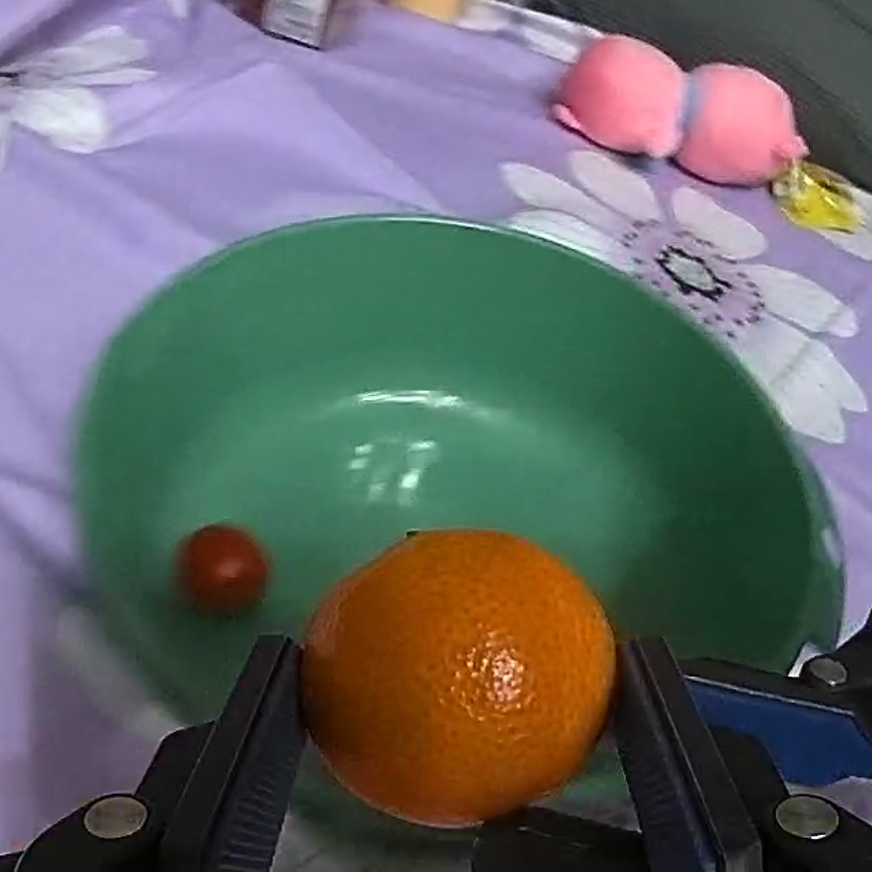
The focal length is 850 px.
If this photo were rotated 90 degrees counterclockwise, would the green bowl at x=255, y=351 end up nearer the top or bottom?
bottom
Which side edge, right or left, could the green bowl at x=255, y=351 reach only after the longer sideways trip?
right
